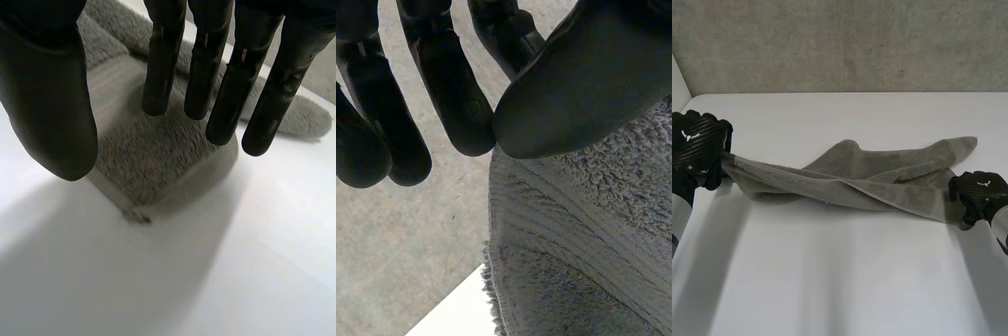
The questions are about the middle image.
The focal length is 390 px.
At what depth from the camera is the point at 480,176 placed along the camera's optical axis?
2.352 feet

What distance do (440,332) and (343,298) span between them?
0.191 meters

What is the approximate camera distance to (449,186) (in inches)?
27.62

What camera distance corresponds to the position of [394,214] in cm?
67.6

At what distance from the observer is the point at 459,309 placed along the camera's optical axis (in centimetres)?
62.0

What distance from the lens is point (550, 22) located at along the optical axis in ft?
2.469

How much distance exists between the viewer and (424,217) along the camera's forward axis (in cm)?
68.9

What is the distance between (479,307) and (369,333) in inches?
9.12

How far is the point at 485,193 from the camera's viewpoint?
718 mm

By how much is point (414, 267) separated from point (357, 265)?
0.099 meters

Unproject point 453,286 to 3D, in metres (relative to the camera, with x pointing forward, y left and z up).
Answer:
(0.700, 0.092, -0.216)

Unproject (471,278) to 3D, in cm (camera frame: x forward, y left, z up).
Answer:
(69.2, 5.8, -19.8)

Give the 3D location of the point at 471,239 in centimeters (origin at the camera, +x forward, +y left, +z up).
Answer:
(71.1, 6.0, -13.1)

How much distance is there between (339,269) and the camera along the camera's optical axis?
2.137 feet

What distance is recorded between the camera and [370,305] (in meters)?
0.664
